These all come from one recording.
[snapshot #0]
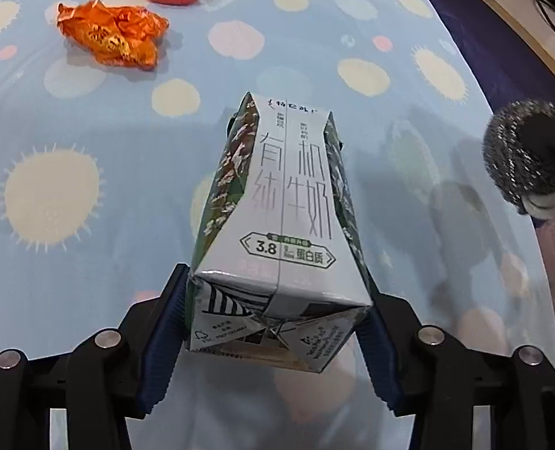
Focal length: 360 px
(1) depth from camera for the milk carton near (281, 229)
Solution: 9.6 centimetres
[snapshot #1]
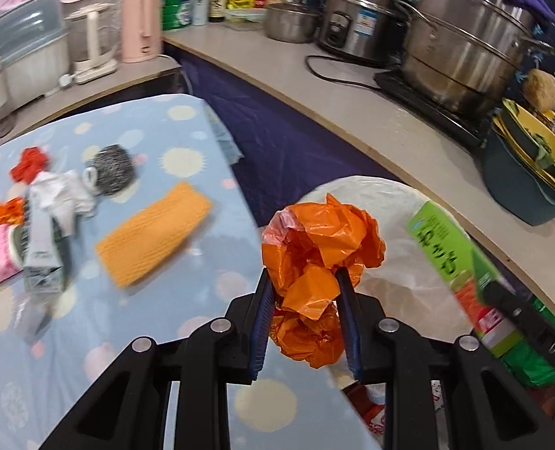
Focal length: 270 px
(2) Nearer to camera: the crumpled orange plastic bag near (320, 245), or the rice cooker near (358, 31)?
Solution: the crumpled orange plastic bag
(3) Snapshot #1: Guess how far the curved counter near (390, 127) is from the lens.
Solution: 42.7 centimetres
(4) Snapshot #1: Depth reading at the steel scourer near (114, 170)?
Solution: 28.1 centimetres
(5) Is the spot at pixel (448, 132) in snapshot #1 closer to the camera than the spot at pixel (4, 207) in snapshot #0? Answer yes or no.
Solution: no
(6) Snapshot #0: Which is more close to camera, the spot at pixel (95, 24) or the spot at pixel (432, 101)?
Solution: the spot at pixel (95, 24)
